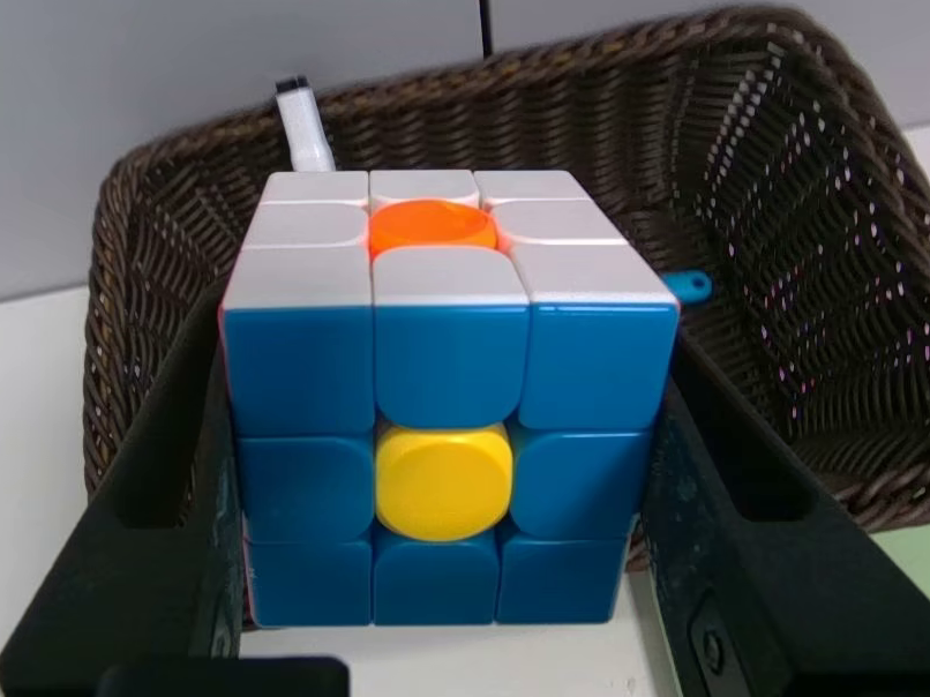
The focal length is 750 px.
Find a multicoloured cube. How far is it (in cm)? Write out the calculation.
Pixel: (451, 314)
Opposite edges: (231, 399), (660, 394)
Apparent size = sqrt((660 - 231)^2 + (399 - 394)^2) = 429 px
Physical size ≈ 6.0 cm
Depth = focal length * physical size / apparent size = 750 * 6.0 / 429 = 10.5 cm
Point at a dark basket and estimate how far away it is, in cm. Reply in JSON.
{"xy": [709, 114], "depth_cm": 31.6}
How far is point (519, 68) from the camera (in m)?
0.295
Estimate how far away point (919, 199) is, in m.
0.243
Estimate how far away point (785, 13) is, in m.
0.280
